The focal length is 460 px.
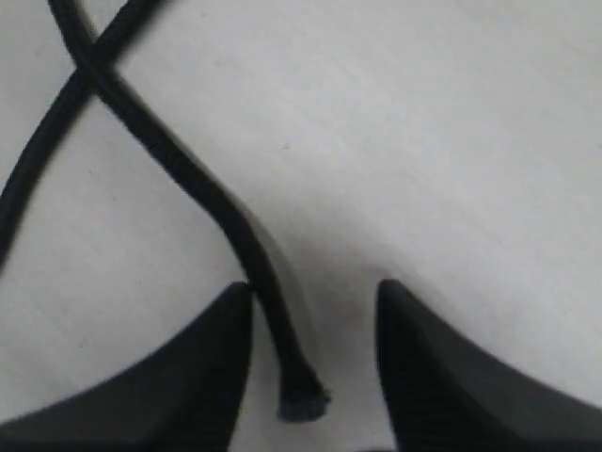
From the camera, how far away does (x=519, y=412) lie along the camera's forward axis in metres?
0.061

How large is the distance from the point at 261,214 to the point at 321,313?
0.115ft

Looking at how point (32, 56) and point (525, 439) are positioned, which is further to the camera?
point (32, 56)

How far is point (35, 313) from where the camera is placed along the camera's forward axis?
0.471ft

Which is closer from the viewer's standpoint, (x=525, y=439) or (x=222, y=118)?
(x=525, y=439)

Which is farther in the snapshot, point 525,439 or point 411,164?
point 411,164

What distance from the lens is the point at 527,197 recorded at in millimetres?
140

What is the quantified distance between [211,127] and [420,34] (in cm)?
6.9

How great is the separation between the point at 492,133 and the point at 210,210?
88 mm

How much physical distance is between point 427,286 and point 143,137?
0.319 feet

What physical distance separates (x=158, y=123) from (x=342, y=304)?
7.9 cm

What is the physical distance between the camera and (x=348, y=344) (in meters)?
0.141

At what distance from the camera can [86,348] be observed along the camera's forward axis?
14.3 centimetres

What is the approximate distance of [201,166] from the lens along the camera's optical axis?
0.467 ft

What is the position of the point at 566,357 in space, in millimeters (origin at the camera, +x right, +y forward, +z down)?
(79, 139, 45)

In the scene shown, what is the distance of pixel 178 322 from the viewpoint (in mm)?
143

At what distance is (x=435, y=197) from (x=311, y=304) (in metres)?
0.050

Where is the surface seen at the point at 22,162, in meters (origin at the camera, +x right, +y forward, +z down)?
(-0.084, 0.142, -0.014)

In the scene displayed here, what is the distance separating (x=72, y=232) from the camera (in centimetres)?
14.3

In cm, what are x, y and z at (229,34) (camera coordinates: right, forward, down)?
(-2.2, 14.2, -5.3)

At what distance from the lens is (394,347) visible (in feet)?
0.333
